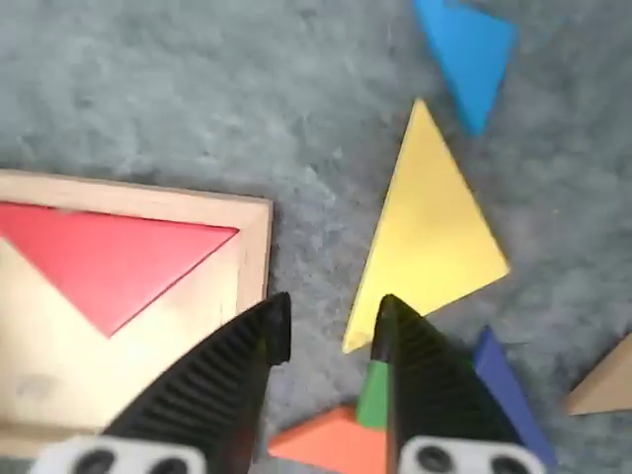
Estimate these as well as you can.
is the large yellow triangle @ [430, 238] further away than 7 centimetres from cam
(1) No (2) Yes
(2) Yes
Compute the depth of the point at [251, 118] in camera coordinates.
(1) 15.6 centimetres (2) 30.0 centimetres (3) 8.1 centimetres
(1) 15.6 centimetres
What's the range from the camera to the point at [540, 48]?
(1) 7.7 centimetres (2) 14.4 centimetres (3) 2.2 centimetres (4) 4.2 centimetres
(2) 14.4 centimetres
